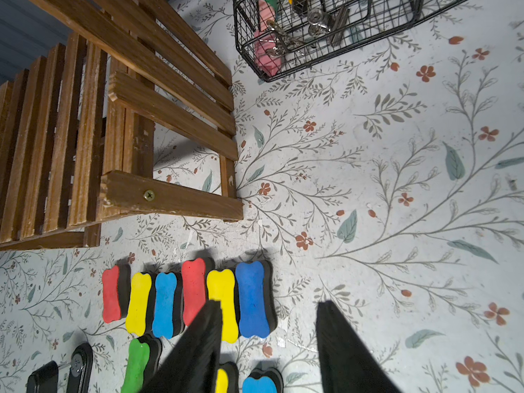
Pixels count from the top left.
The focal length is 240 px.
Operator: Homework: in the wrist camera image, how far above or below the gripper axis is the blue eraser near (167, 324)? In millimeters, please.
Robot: Down: 198 millimeters.
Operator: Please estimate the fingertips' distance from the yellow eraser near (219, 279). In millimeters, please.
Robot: 201 millimeters.
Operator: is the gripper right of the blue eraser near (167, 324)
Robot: Yes.
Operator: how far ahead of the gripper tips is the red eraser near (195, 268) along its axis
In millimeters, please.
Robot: 153 millimeters.
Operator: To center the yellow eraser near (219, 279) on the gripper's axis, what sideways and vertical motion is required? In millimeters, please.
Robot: Left: 62 millimeters / down: 135 millimeters.
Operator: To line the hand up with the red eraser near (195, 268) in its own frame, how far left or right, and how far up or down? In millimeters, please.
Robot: Left: 95 millimeters / down: 138 millimeters.
